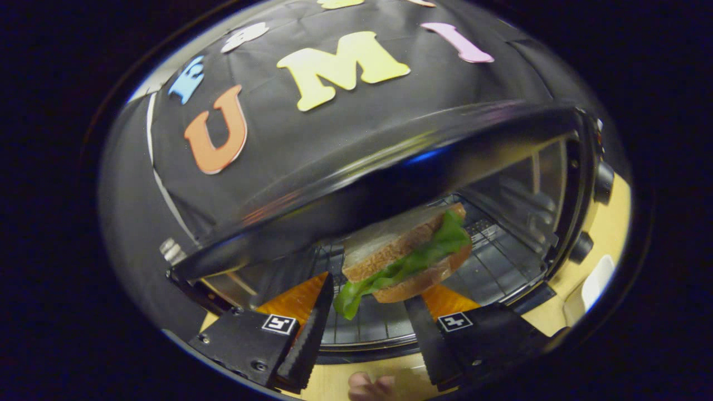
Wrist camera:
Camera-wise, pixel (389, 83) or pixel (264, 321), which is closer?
It's pixel (264, 321).
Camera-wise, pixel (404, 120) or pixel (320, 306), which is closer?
It's pixel (320, 306).
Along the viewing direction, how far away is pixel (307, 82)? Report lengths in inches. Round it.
Approximately 15 in.
